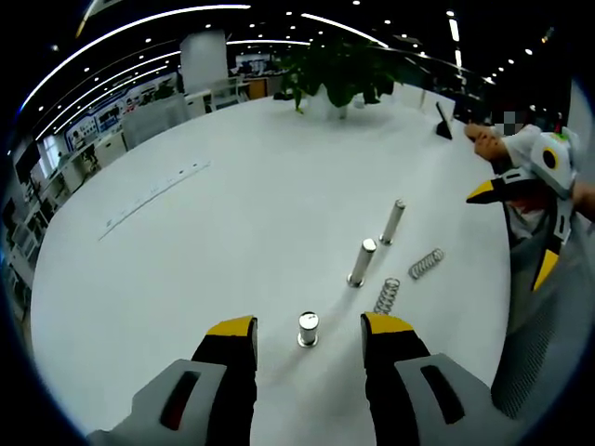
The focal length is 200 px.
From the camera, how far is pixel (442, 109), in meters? 0.592 m
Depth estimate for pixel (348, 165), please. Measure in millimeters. 354 mm
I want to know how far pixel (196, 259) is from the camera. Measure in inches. 8.1 in
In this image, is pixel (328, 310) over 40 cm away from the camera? nope
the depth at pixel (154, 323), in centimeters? 14.4 cm
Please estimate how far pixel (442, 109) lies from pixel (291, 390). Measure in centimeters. 99.8 cm
